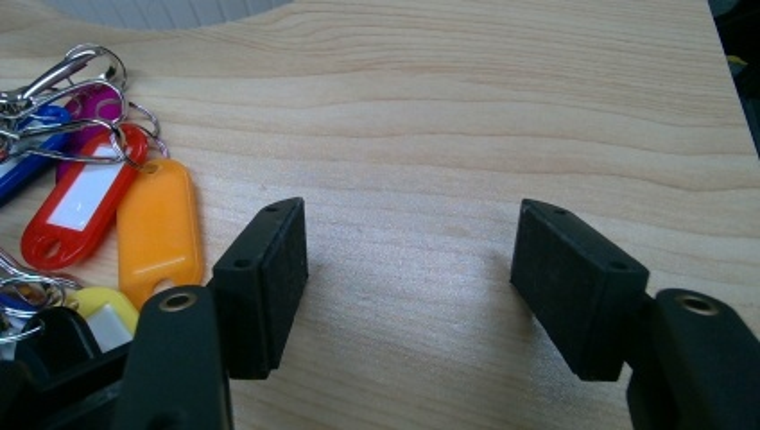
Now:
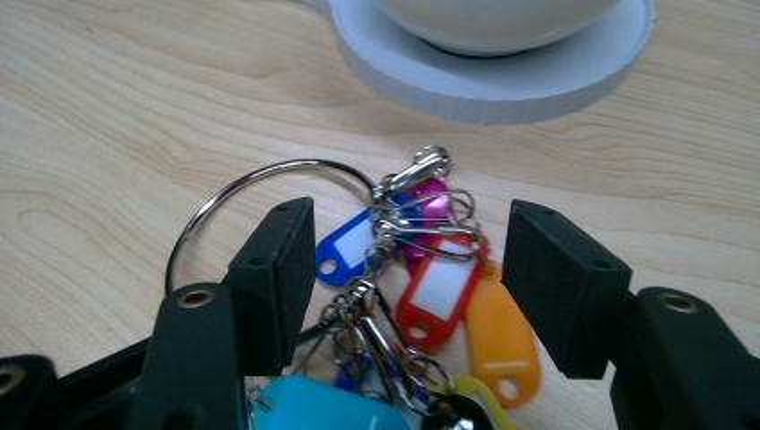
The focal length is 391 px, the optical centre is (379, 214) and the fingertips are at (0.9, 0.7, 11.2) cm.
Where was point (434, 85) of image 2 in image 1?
out of view
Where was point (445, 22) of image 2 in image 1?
out of view
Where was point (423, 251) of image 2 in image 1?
[68, 161]
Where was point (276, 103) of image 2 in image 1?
out of view
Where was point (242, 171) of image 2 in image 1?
out of view
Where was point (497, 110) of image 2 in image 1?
[187, 9]
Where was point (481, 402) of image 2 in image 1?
[111, 310]
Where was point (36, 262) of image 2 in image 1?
out of view
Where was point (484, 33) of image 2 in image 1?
out of view
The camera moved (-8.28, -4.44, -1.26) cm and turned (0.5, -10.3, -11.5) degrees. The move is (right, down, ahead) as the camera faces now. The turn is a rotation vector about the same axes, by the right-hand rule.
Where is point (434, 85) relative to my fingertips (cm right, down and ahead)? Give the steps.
Same point in image 1: out of view, so can't triangulate
Depth ≈ 17.8 cm
Right of the camera = (x - centre x) · depth / focal length = (434 - 379) · 17.8 / 391 = 2.5 cm
Down from the camera = (y - centre y) · depth / focal length = (85 - 214) · 17.8 / 391 = -5.9 cm
Offset = (right, down, depth) - fingertips = (2.5, -5.9, 17.8) - (0.9, 0.7, 11.2) = (1.6, -6.6, 6.6) cm
Is that point where the fingertips would close? no
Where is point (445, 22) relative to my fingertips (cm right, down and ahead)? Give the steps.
Same point in image 1: out of view, so can't triangulate
Depth ≈ 15.2 cm
Right of the camera = (x - centre x) · depth / focal length = (445 - 379) · 15.2 / 391 = 2.6 cm
Down from the camera = (y - centre y) · depth / focal length = (22 - 214) · 15.2 / 391 = -7.5 cm
Offset = (right, down, depth) - fingertips = (2.6, -7.5, 15.2) - (0.9, 0.7, 11.2) = (1.7, -8.2, 4.0) cm
Is that point where the fingertips would close? no
